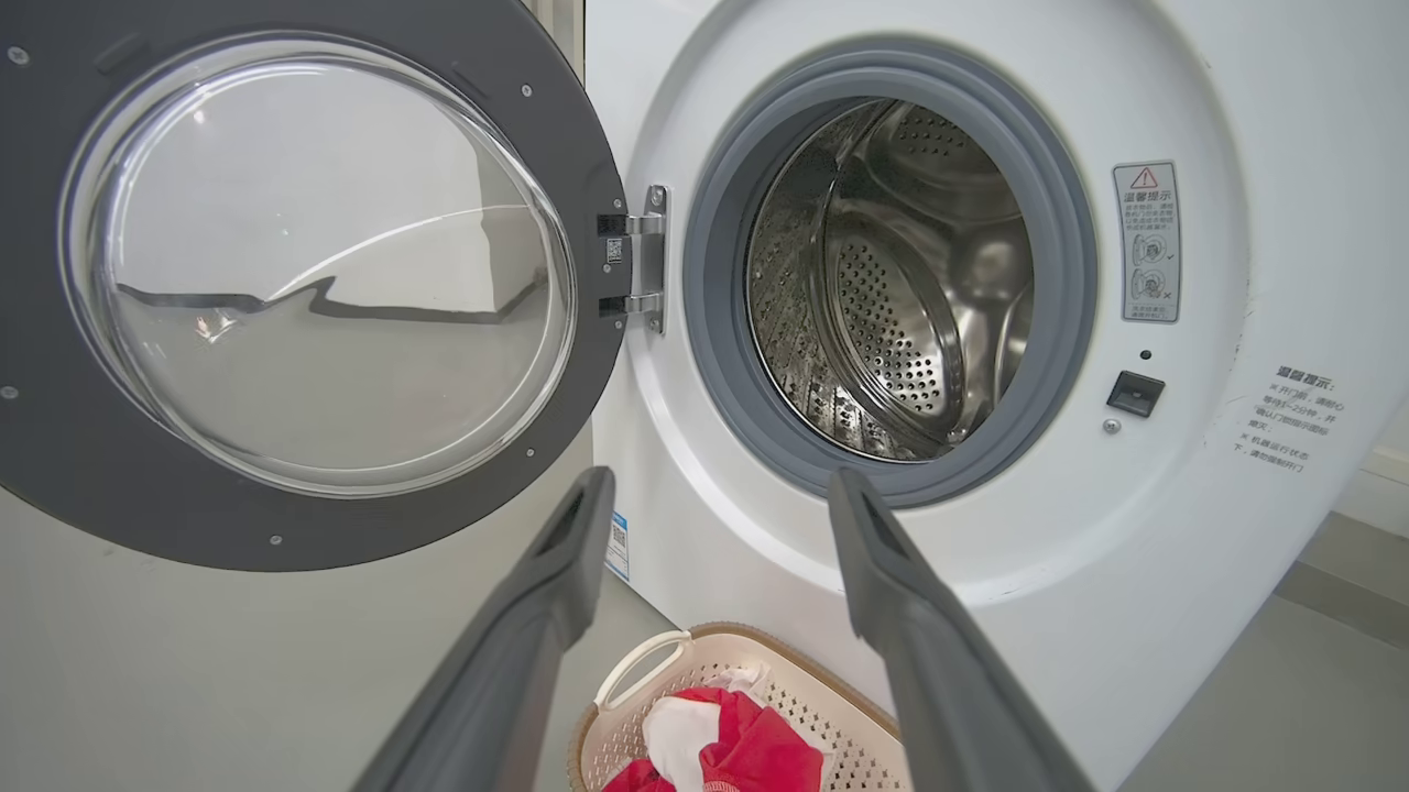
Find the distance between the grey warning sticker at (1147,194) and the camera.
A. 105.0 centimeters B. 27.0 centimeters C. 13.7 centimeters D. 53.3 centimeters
B
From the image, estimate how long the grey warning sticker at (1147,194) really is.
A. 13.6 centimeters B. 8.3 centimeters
B
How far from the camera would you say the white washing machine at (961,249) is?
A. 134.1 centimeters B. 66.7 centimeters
B
